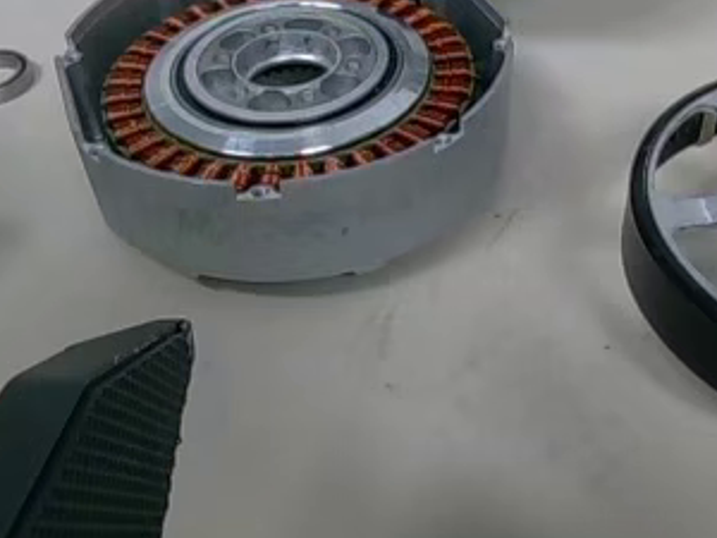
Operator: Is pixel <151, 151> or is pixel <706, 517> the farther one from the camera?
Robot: pixel <151, 151>
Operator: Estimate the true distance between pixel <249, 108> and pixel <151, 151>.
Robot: 21 mm
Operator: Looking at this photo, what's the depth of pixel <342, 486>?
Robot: 154 mm
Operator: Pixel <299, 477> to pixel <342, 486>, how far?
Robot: 8 mm
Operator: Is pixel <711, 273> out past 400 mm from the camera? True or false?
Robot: false
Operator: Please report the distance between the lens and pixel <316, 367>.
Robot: 173 mm
